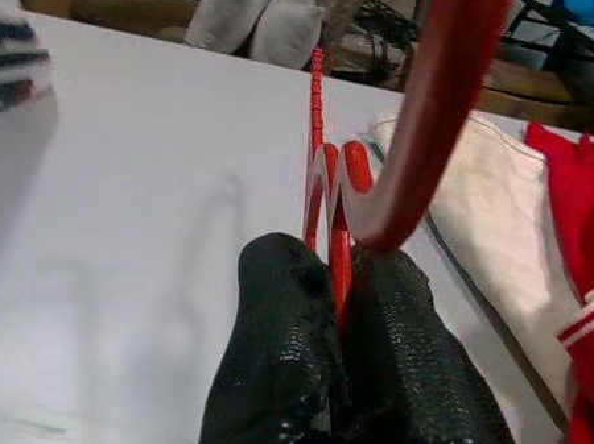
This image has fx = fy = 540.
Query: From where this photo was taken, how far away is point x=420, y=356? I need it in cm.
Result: ~6.4 cm.
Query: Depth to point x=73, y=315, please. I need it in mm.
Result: ~246 mm.
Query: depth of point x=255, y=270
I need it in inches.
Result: ~3.2 in.
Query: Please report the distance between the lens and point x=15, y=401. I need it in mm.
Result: ~206 mm.
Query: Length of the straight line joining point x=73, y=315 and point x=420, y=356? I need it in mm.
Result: ~219 mm.
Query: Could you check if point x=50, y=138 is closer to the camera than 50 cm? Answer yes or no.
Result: Yes.
